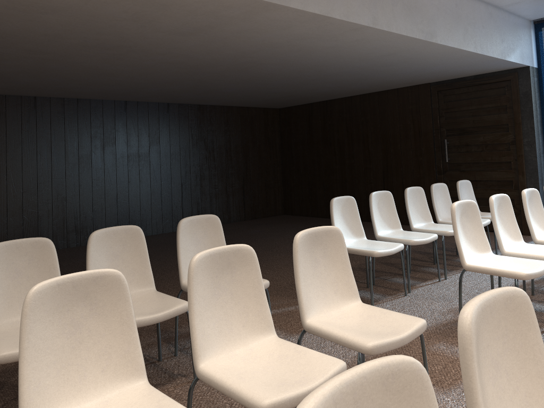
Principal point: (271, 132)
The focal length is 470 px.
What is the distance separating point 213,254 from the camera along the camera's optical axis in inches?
80.3

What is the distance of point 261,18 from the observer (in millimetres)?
3896

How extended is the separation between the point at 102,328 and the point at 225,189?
314 inches

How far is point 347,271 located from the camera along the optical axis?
2.57 metres

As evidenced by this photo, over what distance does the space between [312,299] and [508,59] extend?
5.24m

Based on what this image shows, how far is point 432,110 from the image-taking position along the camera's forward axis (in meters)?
7.91

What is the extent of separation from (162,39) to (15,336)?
283 centimetres

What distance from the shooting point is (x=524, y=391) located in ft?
4.07

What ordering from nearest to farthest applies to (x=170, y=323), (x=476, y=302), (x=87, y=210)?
(x=476, y=302) < (x=170, y=323) < (x=87, y=210)

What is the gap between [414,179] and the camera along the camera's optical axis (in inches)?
321

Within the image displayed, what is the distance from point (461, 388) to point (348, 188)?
6791mm

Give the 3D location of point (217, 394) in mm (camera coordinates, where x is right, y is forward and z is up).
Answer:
(-299, 2560, -1445)

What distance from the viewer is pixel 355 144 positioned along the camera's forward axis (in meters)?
9.16

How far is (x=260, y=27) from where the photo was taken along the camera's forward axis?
13.7 feet

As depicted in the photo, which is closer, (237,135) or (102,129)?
(102,129)

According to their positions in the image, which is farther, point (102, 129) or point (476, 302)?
point (102, 129)

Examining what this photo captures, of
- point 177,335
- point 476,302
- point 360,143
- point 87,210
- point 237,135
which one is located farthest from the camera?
point 237,135

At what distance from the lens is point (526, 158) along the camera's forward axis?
22.3 feet

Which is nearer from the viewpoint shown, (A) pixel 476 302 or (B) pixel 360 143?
(A) pixel 476 302

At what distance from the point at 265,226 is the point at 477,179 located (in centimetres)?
391

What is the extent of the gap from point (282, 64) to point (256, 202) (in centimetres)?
500

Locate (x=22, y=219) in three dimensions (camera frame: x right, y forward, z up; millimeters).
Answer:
(-3850, 7171, -1349)

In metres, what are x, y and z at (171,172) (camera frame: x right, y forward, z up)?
(-1.92, 8.90, -0.78)
